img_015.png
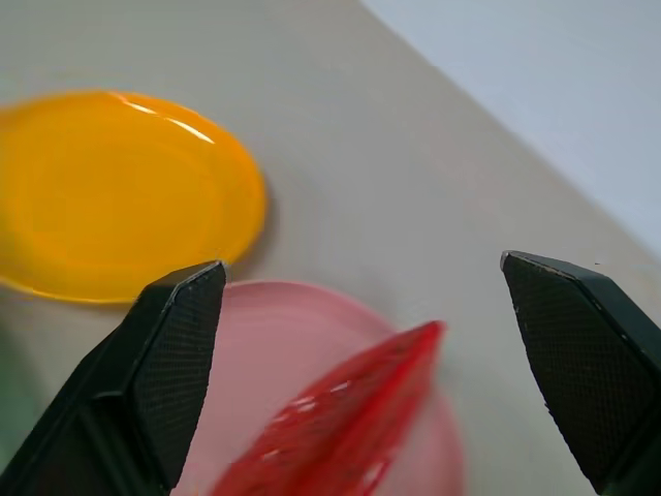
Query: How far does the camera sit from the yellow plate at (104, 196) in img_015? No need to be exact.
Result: approx. 30 cm
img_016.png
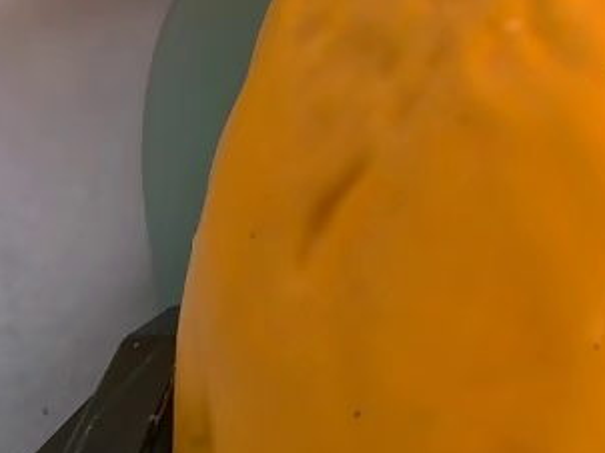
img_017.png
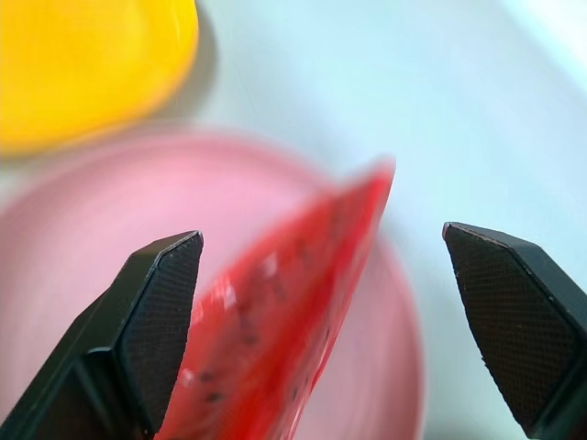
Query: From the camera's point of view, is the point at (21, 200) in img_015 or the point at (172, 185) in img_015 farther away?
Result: the point at (172, 185) in img_015
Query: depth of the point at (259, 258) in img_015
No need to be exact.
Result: approx. 29 cm
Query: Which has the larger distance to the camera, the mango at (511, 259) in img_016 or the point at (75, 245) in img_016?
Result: the point at (75, 245) in img_016
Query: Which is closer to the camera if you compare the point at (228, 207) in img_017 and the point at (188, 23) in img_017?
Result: the point at (228, 207) in img_017
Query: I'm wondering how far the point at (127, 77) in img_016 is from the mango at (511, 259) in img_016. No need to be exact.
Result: approx. 8 cm
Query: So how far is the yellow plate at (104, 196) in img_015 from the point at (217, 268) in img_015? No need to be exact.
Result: approx. 25 cm
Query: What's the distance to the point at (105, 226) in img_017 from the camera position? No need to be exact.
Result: approx. 16 cm
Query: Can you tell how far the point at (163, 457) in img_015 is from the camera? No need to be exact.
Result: approx. 7 cm
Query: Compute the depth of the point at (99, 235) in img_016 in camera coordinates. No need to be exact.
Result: approx. 11 cm
